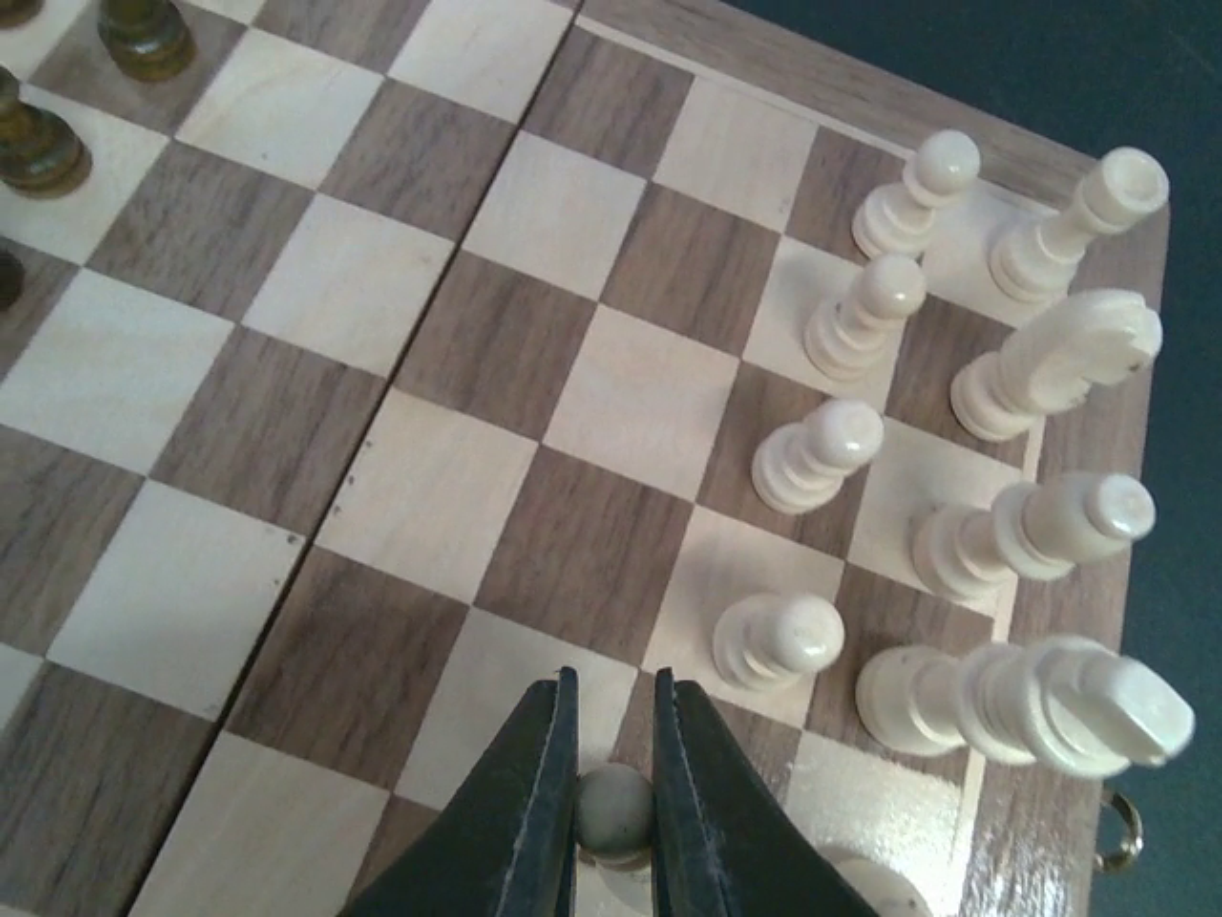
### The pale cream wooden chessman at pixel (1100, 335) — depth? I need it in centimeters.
11.5 cm

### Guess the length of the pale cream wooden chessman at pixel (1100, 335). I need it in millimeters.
37 mm

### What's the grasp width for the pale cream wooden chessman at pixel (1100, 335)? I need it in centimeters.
1.6 cm

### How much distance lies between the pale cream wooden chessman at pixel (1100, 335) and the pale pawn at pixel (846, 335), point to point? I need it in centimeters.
4.0 cm

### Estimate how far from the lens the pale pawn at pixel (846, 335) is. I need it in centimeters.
13.7 cm

